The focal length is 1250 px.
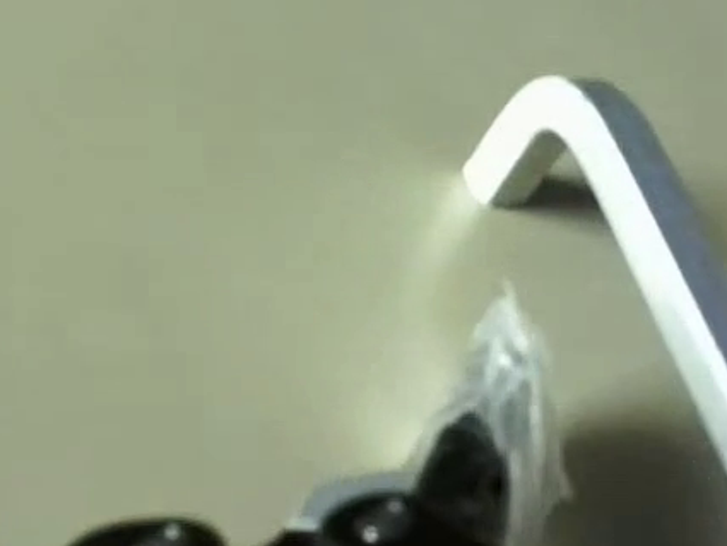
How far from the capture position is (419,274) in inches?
7.11

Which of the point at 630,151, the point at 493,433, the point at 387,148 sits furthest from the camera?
the point at 387,148

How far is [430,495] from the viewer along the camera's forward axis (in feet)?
0.41

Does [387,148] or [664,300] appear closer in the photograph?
[664,300]

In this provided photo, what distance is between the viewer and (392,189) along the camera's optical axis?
18.9cm

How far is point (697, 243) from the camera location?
0.511 ft

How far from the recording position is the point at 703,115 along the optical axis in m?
0.23

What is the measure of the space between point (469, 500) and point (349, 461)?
3.5cm

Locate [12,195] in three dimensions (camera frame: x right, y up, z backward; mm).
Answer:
(-42, 9, -164)

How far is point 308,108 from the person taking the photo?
0.631 ft

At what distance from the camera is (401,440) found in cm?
16.2

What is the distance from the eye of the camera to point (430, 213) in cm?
18.9

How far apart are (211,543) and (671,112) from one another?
0.15 meters

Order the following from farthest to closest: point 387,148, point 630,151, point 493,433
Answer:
point 387,148 → point 630,151 → point 493,433

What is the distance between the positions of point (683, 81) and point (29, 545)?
153mm

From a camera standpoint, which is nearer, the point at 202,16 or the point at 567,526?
the point at 567,526

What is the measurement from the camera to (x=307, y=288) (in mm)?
172

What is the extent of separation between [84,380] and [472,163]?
0.07m

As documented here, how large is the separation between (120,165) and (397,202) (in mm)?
39

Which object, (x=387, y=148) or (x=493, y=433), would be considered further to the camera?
(x=387, y=148)

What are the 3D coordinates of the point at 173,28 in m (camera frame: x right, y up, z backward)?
(-0.027, 0.036, -0.192)

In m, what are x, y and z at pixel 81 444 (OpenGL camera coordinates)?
(-0.031, -0.019, -0.147)

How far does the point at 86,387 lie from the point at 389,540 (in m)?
0.05
